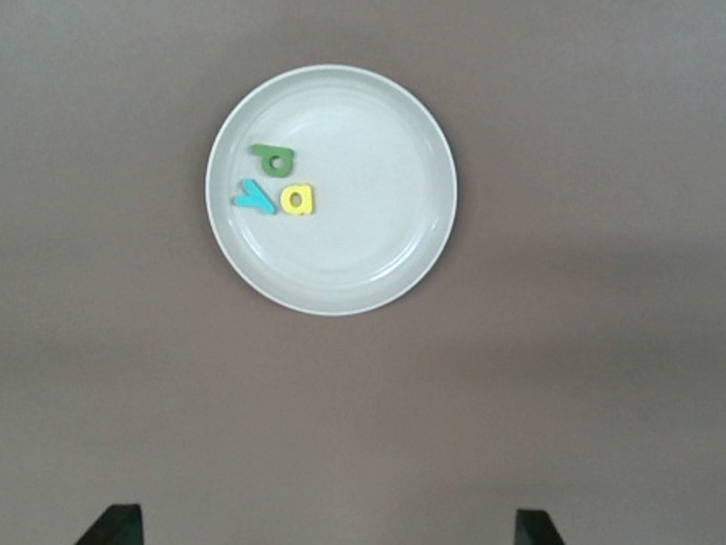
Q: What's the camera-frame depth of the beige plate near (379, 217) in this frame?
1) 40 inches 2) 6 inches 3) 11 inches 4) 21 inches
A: 4) 21 inches
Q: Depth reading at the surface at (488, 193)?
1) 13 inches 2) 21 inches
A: 2) 21 inches
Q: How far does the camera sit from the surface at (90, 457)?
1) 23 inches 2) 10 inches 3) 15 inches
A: 1) 23 inches
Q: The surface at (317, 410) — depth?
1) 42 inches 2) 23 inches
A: 2) 23 inches
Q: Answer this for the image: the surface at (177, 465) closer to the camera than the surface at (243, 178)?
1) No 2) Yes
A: 1) No
